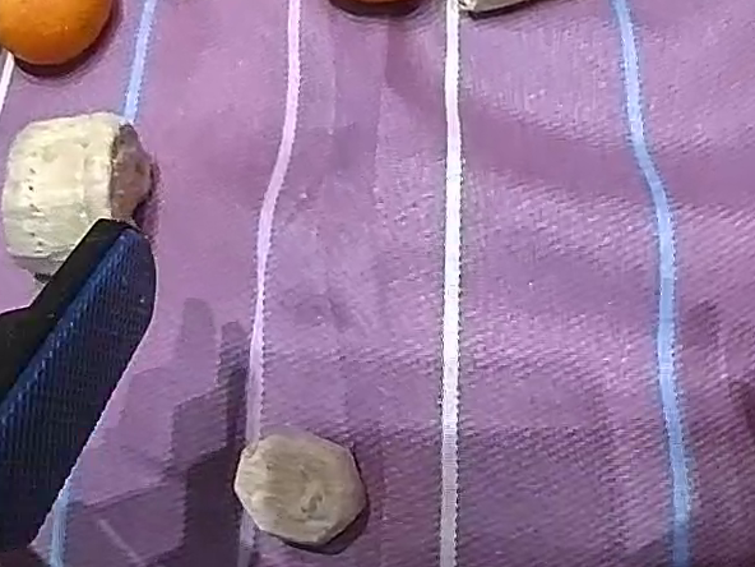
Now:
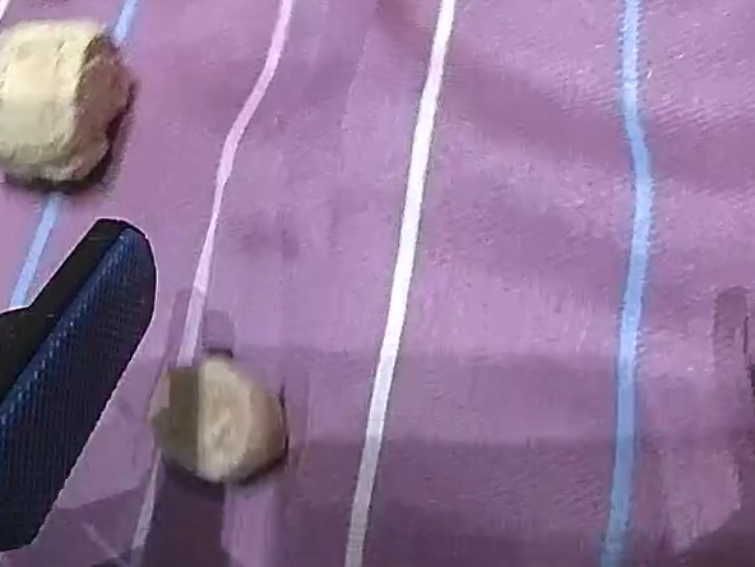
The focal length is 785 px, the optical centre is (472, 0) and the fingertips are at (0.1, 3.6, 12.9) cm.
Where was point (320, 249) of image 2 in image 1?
[370, 313]
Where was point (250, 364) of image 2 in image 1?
[325, 432]
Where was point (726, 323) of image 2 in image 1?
[745, 335]
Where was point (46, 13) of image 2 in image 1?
[52, 103]
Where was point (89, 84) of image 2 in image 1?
[119, 179]
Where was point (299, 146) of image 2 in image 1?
[332, 214]
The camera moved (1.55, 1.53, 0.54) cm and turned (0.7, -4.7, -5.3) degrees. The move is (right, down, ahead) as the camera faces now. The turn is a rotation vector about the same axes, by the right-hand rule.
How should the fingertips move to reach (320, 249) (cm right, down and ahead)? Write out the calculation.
Match in image 1: (370, 313)
Lens distortion: noticeable, but triangulation still works here
Corrected for the turn = (370, 313) rotated by (-0.7, 4.7, 5.3) degrees = (406, 314)
Shift in x = 406 - 320 = 86 px
Pixels from centre = 406 - 472 = -66 px
Depth = (focal length * move right - pixels from centre * move ahead) / shift = (785 * 1.55 - (-66) * 0.54) / 86 = (1216.75 - (-35.64)) / 86 = 1252.39 / 86 = 14.6 cm
Right of the camera ≈ -3.0 cm
Down from the camera ≈ 4.9 cm
From the fingertips = (right, down, depth) - fingertips = (-3.0, 4.9, 14.6) - (0.1, 3.6, 12.9) = (-3.1, 1.3, 1.7) cm
Between the fingers? maybe
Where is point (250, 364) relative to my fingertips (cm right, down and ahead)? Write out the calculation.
Match in image 1: (325, 432)
Lens distortion: noticeable, but triangulation still works here
Corrected for the turn = (325, 432) rotated by (-0.7, 4.7, 5.3) degrees = (351, 426)
Shift in x = 351 - 250 = 101 px
Pixels from centre = 351 - 472 = -121 px
Depth = (focal length * move right - pixels from centre * move ahead) / shift = (785 * 1.55 - (-121) * 0.54) / 101 = (1216.75 - (-65.34)) / 101 = 1282.09 / 101 = 12.7 cm
Right of the camera ≈ -4.0 cm
Down from the camera ≈ 6.5 cm
From the fingertips = (right, down, depth) - fingertips = (-4.0, 6.5, 12.7) - (0.1, 3.6, 12.9) = (-4.1, 2.9, -0.2) cm
Between the fingers? no
